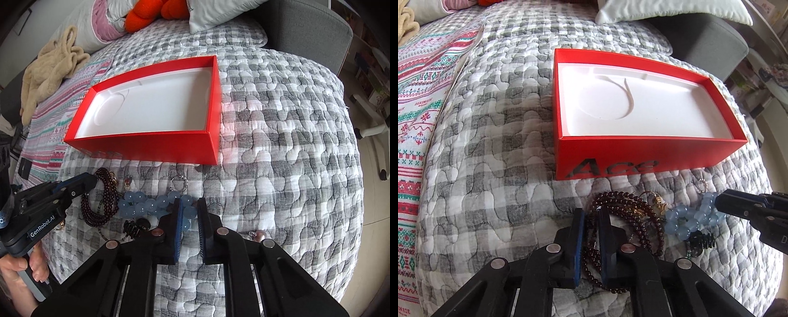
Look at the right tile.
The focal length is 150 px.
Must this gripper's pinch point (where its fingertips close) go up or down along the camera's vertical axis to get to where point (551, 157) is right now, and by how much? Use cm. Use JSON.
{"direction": "up", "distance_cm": 4.0}

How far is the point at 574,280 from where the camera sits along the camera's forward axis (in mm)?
63

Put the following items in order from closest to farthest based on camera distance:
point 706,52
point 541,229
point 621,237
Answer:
point 621,237 → point 541,229 → point 706,52

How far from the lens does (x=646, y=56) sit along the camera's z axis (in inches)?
10.26

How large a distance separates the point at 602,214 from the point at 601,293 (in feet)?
0.20

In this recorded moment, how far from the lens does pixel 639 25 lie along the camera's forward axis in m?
0.36

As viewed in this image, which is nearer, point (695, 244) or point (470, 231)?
point (470, 231)

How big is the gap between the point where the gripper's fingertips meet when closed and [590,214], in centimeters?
0.4

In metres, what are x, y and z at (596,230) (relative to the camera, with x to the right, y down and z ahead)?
(0.002, 0.046, 0.119)

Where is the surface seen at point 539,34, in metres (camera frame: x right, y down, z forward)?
(-0.099, -0.241, 0.259)

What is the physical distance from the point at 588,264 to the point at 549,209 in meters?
0.05

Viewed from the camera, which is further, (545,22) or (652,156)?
(545,22)

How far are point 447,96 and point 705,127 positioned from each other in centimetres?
31.1

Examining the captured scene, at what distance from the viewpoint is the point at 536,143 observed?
14.6cm

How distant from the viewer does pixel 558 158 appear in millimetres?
104

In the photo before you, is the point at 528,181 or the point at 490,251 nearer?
the point at 490,251

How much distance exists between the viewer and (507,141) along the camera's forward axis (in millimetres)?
141

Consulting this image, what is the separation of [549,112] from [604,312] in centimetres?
17.8

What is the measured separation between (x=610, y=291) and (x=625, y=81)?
0.572ft

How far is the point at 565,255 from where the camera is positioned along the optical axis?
7.4cm

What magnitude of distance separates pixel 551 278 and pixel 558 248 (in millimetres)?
16

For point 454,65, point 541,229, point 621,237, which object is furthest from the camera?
point 454,65

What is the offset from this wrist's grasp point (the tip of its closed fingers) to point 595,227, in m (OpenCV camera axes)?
(0.002, 0.010, -0.010)

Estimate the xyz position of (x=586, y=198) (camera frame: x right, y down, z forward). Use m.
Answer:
(-0.005, 0.026, 0.135)

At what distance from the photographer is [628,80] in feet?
0.50

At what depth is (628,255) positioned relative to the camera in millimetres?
70

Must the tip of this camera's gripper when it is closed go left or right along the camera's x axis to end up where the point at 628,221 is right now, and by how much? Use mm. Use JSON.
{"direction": "right", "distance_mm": 28}
